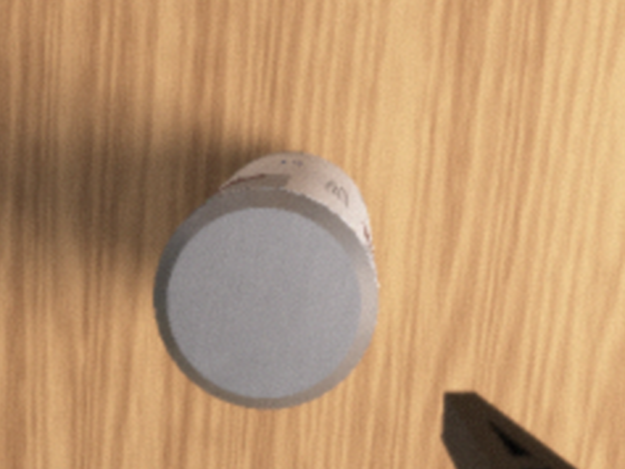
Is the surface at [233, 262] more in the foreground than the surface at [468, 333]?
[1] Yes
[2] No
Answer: 1
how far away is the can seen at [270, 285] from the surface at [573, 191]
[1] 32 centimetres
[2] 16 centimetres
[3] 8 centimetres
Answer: 2
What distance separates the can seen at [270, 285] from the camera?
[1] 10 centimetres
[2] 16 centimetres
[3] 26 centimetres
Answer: 3
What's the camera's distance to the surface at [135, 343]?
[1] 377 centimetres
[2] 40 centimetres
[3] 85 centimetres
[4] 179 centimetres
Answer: 2
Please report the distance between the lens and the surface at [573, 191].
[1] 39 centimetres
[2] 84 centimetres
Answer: 1
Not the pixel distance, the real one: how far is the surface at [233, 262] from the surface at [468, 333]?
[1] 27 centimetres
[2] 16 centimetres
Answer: 2
